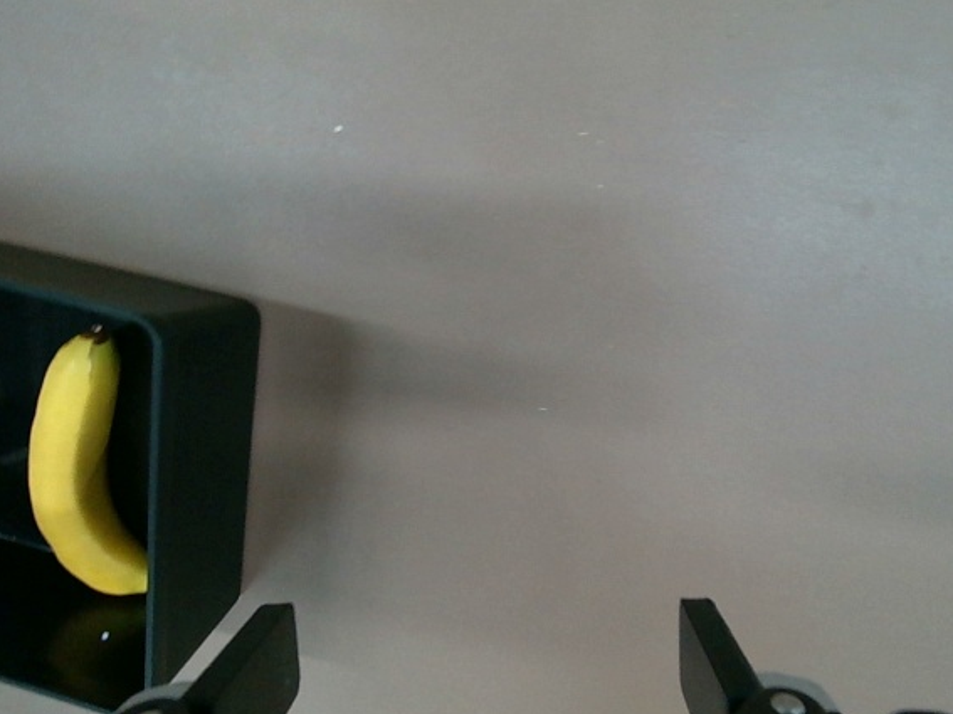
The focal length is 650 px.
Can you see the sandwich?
nope
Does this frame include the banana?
yep
